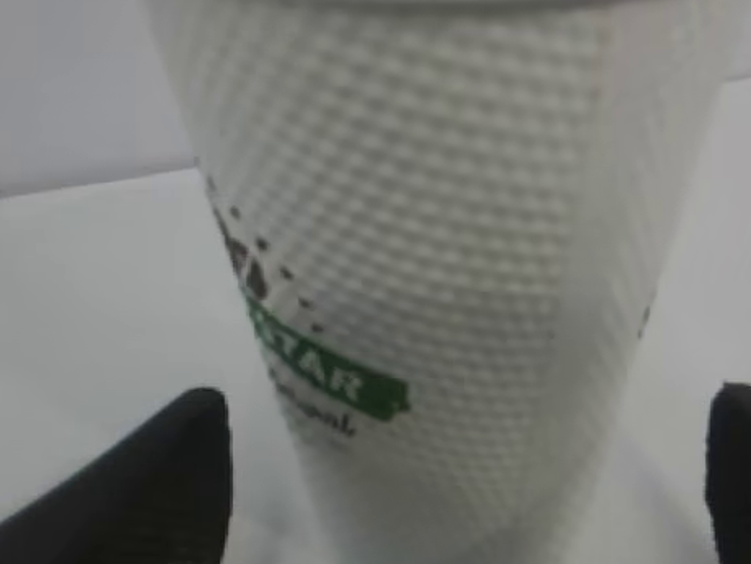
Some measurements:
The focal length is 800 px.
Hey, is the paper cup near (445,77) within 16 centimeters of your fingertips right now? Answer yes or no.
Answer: Yes
